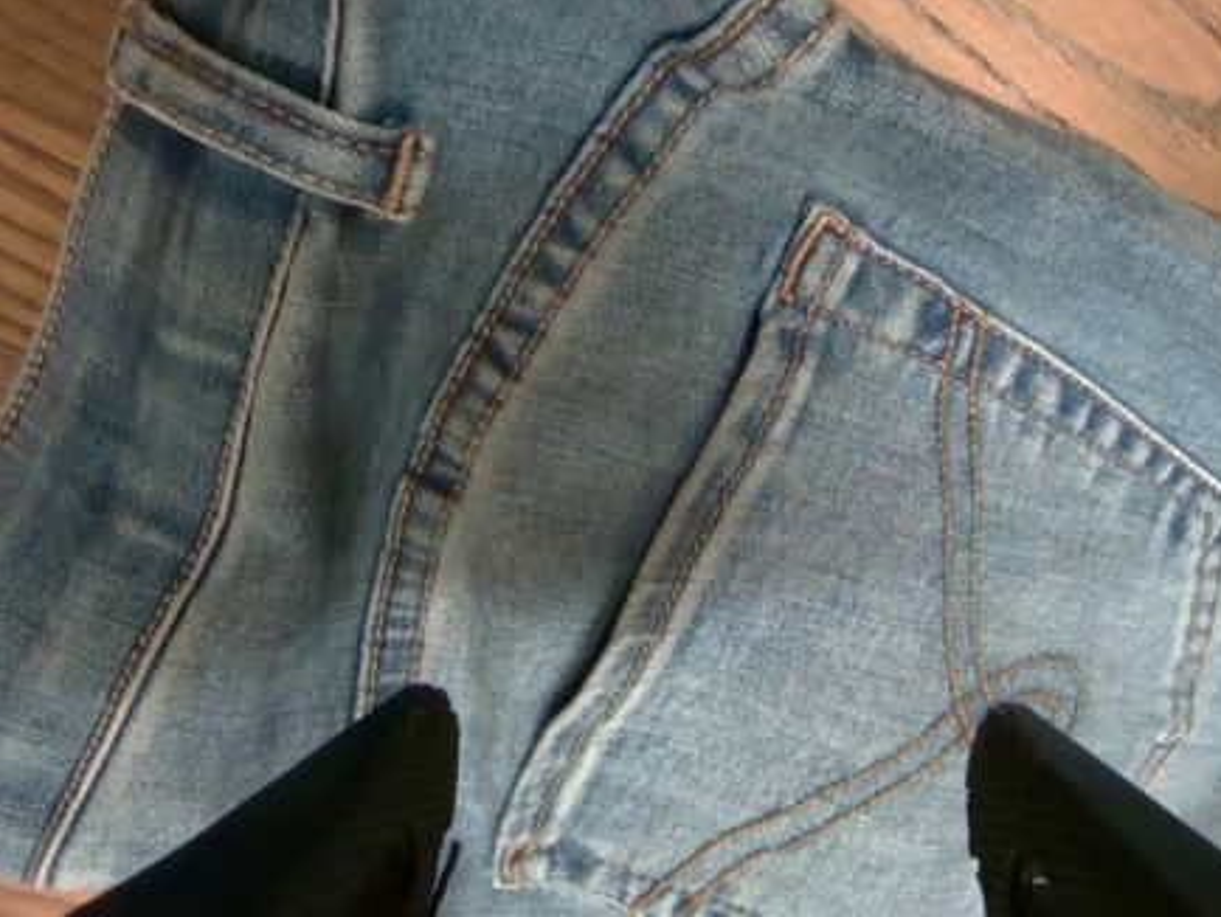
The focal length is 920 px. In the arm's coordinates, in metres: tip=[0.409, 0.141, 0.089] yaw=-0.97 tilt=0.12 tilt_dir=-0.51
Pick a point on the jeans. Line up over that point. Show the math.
Jeans: pixel (640, 381)
Where the gripper would land: (678, 503)
Offset right in the picture ~ -0.006 m
Offset up in the picture ~ 0.020 m
Picture right, in the arm's axes = (cos(yaw), sin(yaw)) = (cos(-0.97), sin(-0.97)) = (0.565, -0.825)
Picture up, in the arm's axes = (-sin(yaw), cos(yaw)) = (0.825, 0.565)
Move = offset right * picture right + offset up * picture up = -0.006 * (0.565, -0.825) + 0.020 * (0.825, 0.565) = (0.013, 0.016) m
Goal = tip + move = (0.409, 0.141) + (0.013, 0.016) = (0.422, 0.157) m
Length of the move = sqrt(0.013**2 + 0.016**2) = 0.021 m
Lined up to begin with (within 0.02 m)? 0.021 >= 0.02, so no
